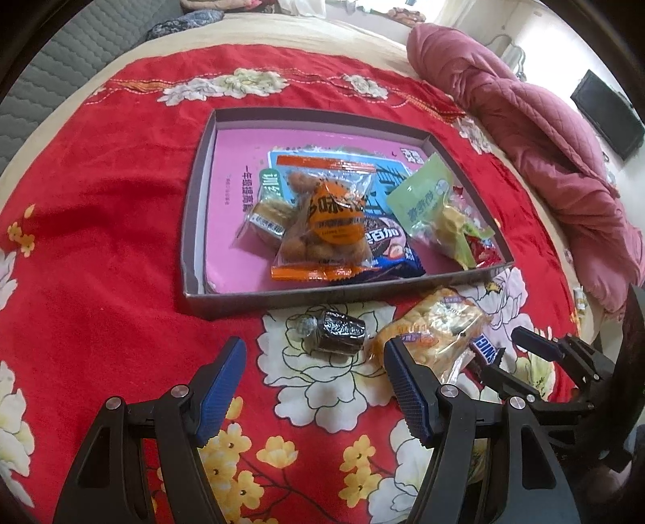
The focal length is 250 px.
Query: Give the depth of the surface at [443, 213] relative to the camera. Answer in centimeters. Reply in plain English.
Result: Looking through the camera, the surface at [443, 213] is about 18.1 cm away.
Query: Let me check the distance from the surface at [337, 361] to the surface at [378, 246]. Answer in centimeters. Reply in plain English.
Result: The actual distance between the surface at [337, 361] and the surface at [378, 246] is close to 8.6 cm.
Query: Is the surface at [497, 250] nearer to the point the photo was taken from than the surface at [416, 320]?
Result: Nope.
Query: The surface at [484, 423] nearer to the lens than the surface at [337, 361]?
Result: Yep.
